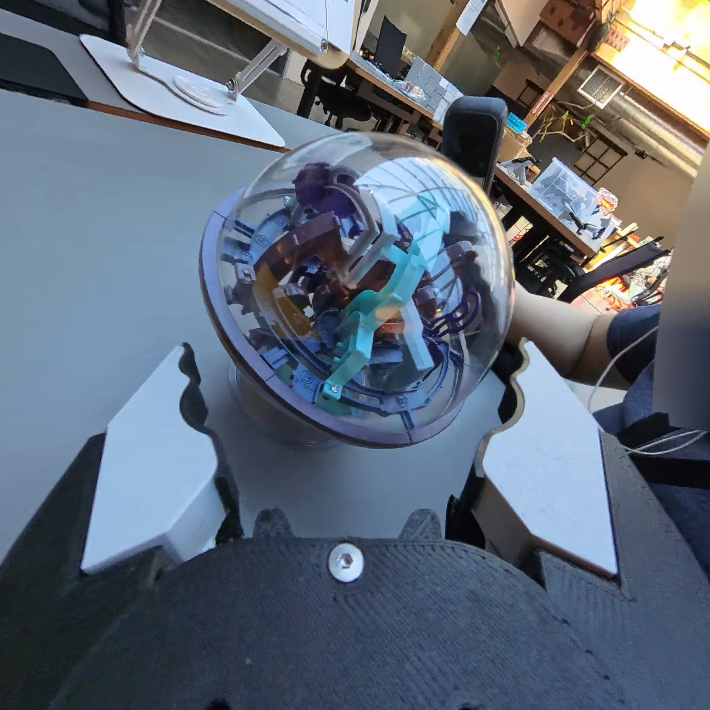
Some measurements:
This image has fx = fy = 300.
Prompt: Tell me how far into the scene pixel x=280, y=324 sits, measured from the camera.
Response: Approx. 0.12m

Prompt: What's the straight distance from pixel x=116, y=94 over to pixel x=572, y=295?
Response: Approx. 2.03m

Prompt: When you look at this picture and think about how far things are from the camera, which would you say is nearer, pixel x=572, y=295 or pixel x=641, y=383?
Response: Pixel x=641, y=383

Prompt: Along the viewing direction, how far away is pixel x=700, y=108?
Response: Approx. 4.86m

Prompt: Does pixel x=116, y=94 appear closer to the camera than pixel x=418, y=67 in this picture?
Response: Yep

